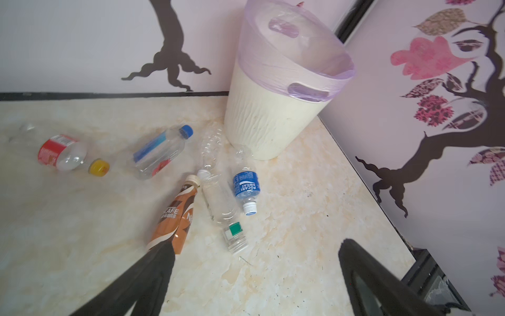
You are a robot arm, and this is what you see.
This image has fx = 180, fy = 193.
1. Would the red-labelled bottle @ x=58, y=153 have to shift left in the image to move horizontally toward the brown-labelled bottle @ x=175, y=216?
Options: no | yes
no
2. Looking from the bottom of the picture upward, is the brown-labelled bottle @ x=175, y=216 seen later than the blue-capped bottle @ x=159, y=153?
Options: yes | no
no
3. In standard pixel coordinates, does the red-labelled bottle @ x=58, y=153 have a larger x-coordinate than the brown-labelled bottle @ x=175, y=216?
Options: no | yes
no
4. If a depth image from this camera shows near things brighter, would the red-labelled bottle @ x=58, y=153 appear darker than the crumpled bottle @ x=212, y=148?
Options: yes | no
no
